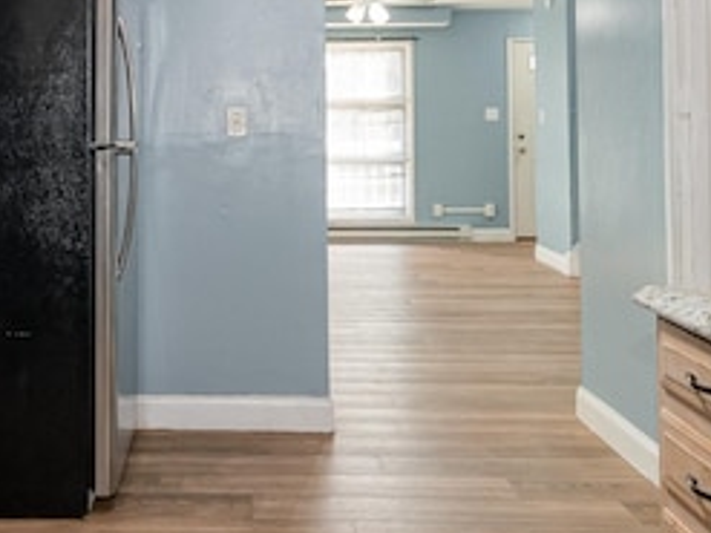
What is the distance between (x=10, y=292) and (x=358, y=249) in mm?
6841

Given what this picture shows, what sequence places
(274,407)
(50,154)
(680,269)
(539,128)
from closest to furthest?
(50,154)
(680,269)
(274,407)
(539,128)

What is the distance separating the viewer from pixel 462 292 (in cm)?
700

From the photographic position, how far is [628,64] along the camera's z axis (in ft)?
11.2

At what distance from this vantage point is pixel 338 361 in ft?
16.2

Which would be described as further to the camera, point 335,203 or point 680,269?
point 335,203

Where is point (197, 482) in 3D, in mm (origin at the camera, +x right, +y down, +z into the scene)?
(-557, 744, 3125)

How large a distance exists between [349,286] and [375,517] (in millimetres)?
4342

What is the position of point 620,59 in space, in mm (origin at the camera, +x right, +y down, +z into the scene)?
(944, -765, 3490)

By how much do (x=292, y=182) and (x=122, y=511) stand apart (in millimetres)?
1461

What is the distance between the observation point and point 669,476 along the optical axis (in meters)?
1.79

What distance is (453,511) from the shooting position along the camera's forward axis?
2997 millimetres

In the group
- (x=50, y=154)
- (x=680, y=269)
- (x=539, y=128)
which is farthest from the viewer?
(x=539, y=128)

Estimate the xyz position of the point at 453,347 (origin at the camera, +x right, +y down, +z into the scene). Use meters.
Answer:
(0.52, 0.45, 5.29)

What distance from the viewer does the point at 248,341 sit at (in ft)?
12.1

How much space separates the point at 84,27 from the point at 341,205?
759 centimetres

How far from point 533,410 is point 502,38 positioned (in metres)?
6.64

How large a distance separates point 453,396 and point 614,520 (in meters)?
1.39

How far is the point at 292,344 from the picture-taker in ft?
12.2

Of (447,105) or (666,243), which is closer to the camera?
(666,243)

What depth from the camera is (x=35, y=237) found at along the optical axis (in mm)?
2690

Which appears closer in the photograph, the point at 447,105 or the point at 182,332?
the point at 182,332

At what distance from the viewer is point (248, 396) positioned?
370 cm
